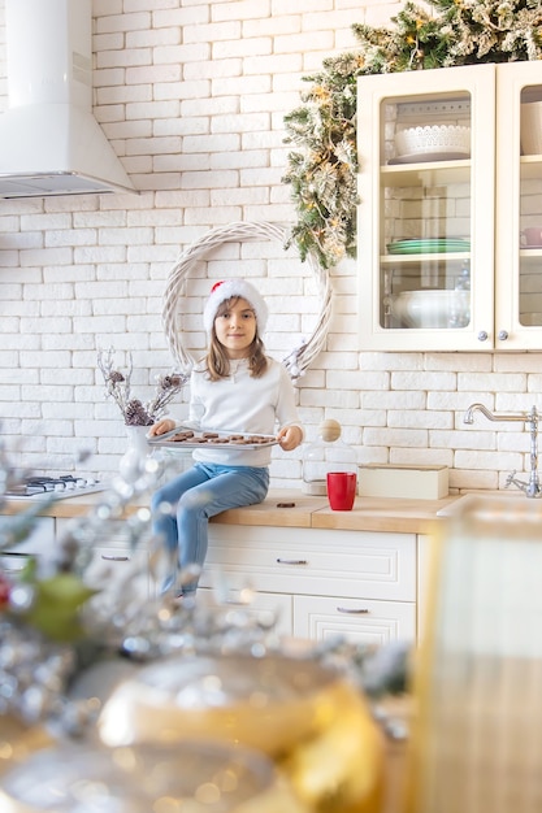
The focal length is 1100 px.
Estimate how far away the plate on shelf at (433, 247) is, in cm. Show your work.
Edge pixels: (386, 247), (470, 245)
Physical size ≈ 25.7 cm
Size in pixels = √((470 − 386)² + (247 − 245)²) = 84 px
Depth = focal length × physical size ÷ size in pixels = 1100 × 25.7 ÷ 84 = 336.5 cm
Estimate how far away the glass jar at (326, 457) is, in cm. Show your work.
Edge pixels: (326, 419), (325, 495)
Physical size ≈ 25.3 cm
Size in pixels = √((326 − 325)² + (495 − 419)²) = 76 px
Depth = focal length × physical size ÷ size in pixels = 1100 × 25.3 ÷ 76 = 366.2 cm
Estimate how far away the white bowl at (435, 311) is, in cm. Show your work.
Edge pixels: (391, 310), (470, 308)
Physical size ≈ 24.1 cm
Size in pixels = √((470 − 391)² + (310 − 308)²) = 79 px
Depth = focal length × physical size ÷ size in pixels = 1100 × 24.1 ÷ 79 = 335.6 cm
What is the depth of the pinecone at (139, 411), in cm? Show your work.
Edge pixels: (124, 420), (154, 420)
Physical size ≈ 10.0 cm
Size in pixels = 154 − 124 = 30 px
Depth = focal length × physical size ÷ size in pixels = 1100 × 10.0 ÷ 30 = 366.7 cm
